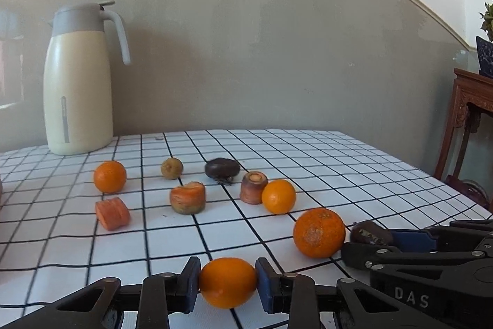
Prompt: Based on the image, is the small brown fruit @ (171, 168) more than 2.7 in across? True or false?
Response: False.

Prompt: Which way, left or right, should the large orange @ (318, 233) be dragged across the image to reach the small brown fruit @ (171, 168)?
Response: Left.

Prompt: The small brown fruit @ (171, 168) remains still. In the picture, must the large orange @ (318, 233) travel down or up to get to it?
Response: Up.

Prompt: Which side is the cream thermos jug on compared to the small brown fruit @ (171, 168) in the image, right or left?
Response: Left.

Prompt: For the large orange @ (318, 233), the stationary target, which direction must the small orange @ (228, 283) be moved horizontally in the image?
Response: Right.

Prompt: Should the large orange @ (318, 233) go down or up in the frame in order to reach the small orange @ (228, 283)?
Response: Down.

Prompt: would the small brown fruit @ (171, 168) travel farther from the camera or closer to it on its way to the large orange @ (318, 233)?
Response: Closer.

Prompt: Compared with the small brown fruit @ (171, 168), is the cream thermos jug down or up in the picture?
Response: Up.

